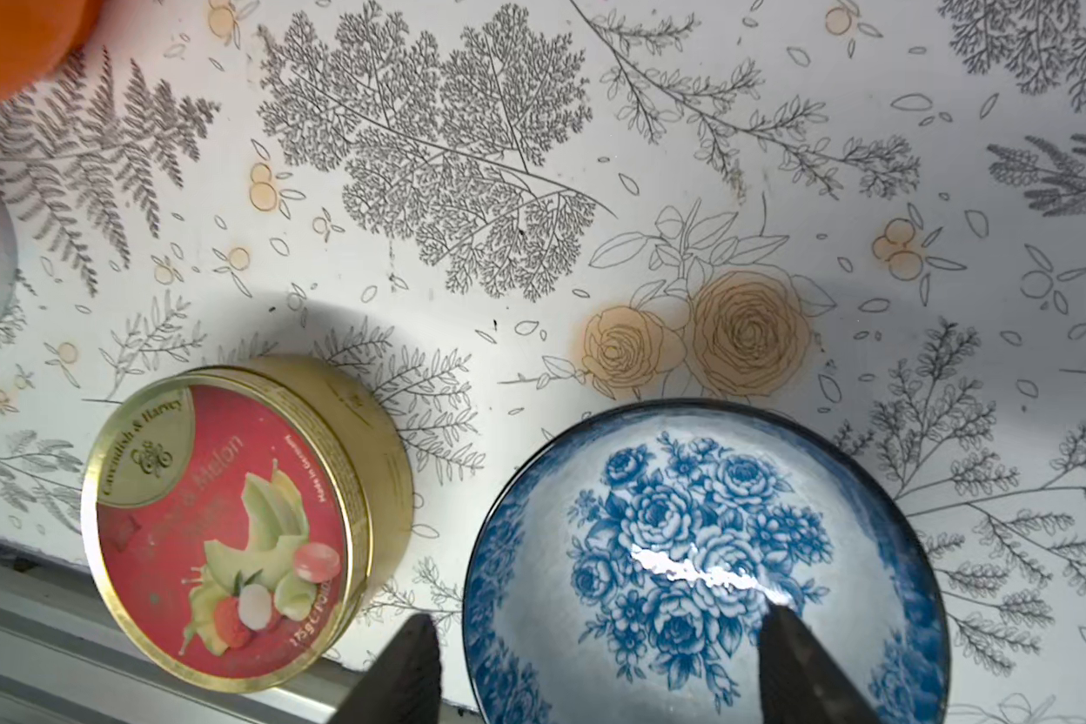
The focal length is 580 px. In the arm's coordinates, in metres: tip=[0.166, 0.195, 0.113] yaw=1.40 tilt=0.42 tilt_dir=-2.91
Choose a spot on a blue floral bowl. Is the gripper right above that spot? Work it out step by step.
Blue floral bowl: at (687, 510)
Going straight down, the gripper lands at: (647, 459)
Offset right in the image ~ 0.012 m
Offset up in the image ~ -0.017 m
Image right, in the arm's axes = (cos(yaw), sin(yaw)) = (cos(1.40), sin(1.40)) = (0.170, 0.985)
Image up, in the arm's axes = (-sin(yaw), cos(yaw)) = (-0.985, 0.170)
Move = offset right * image right + offset up * image up = 0.012 * (0.170, 0.985) + (-0.017) * (-0.985, 0.170) = (0.019, 0.009) m
New position = tip + move = (0.166, 0.195) + (0.019, 0.009) = (0.185, 0.204) m
Length of the move = sqrt(0.019**2 + 0.009**2) = 0.021 m
Lined up (within 0.02 m)? 0.021 >= 0.02, so no
